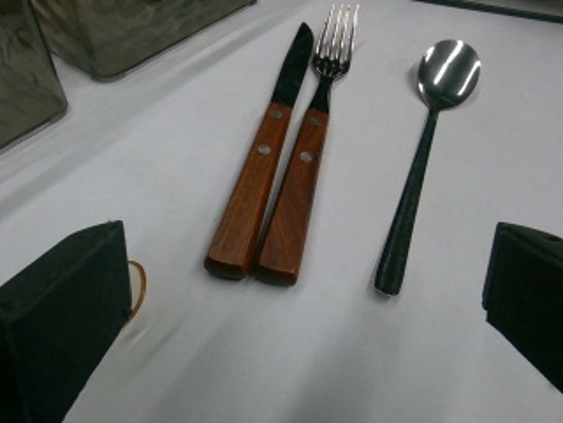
Tell me the depth offset from pixel (x=417, y=258) to pixel (x=90, y=78). Use millimeters.

47

Which is closer to the camera if you compare pixel (x=352, y=404) and pixel (x=171, y=237)?

pixel (x=352, y=404)

nearer the camera? pixel (x=428, y=74) or pixel (x=451, y=272)

pixel (x=451, y=272)

Tell me how far into the scene pixel (x=41, y=217) sits, measured from the camera. Use millimeters.

145

Measure how far pixel (x=352, y=404) and pixel (x=90, y=78) are from each other. Use millimeters.

200

